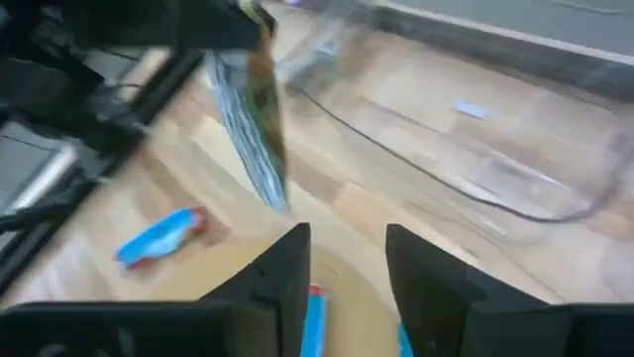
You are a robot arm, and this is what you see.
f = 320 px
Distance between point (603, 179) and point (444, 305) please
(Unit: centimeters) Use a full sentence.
The Euclidean distance from point (603, 179) to point (444, 305) measures 28.0 centimeters.

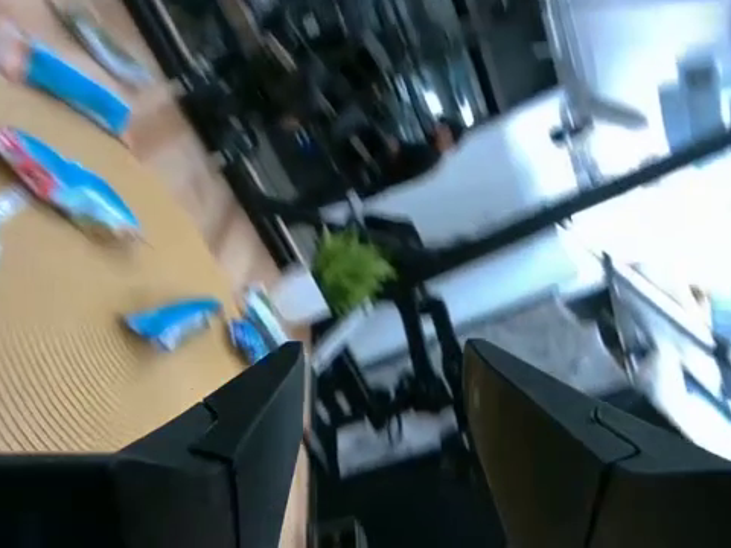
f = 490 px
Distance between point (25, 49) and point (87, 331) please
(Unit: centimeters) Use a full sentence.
The Euclidean distance from point (25, 49) to point (87, 331) measures 23.0 centimeters.

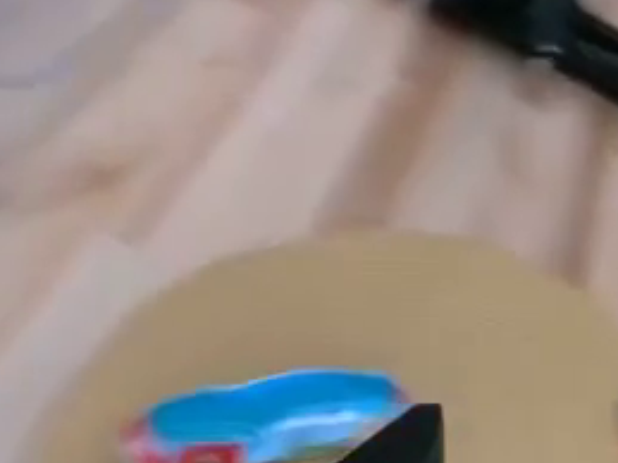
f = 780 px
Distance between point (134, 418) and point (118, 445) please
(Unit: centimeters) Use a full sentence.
The Euclidean distance from point (134, 418) to point (118, 445) measures 1.4 centimeters.

